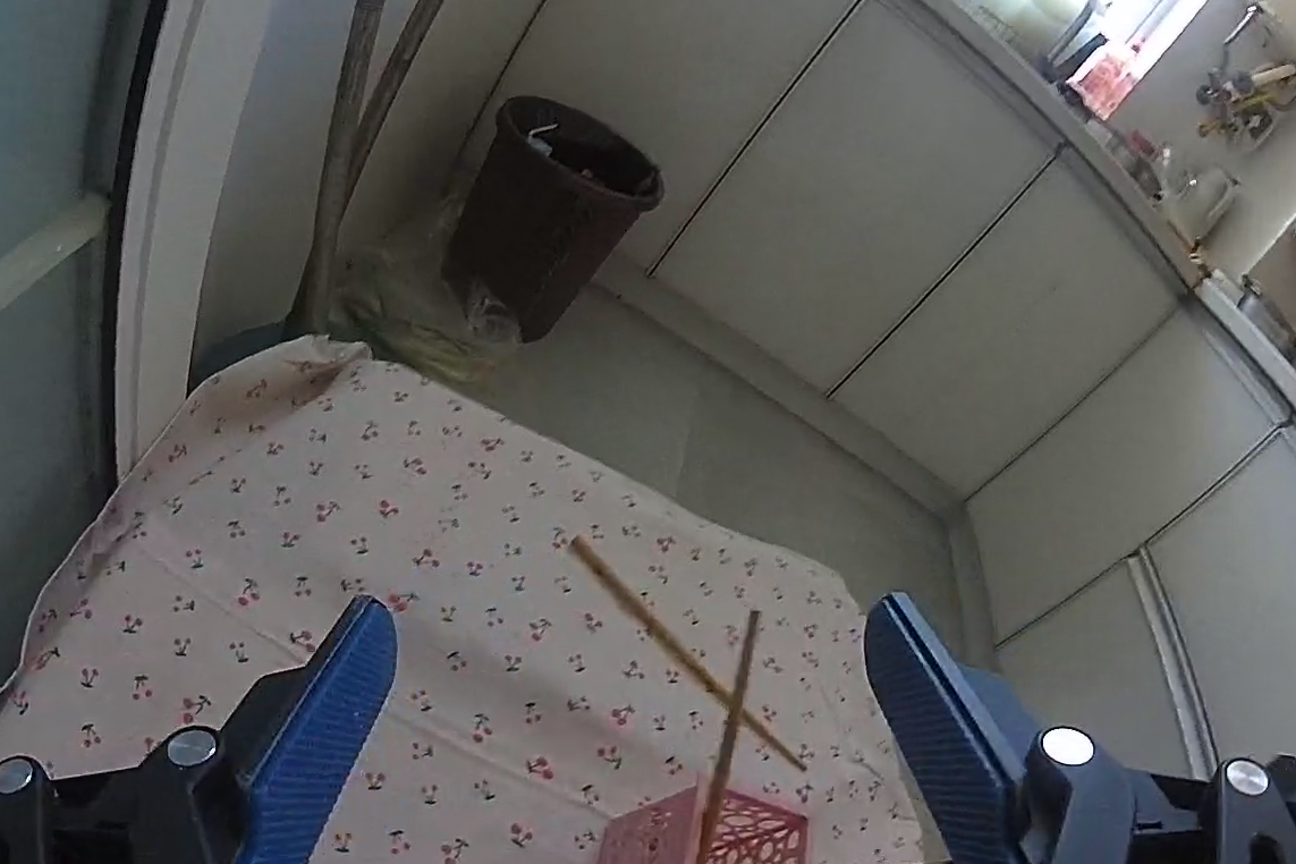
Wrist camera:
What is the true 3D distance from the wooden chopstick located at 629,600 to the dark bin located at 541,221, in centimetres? 56.9 centimetres
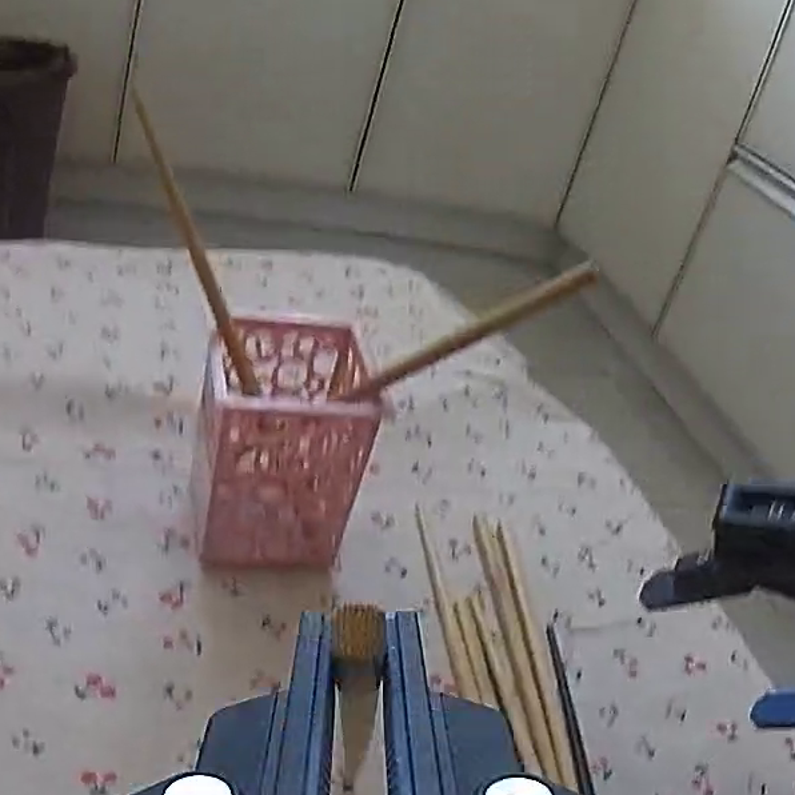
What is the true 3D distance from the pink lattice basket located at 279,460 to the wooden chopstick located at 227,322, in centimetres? 6.9 centimetres
